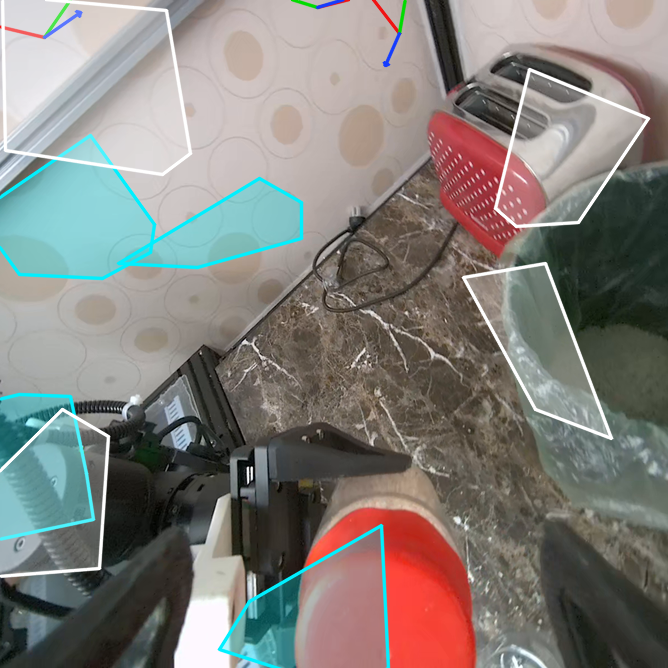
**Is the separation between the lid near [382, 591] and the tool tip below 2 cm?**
No

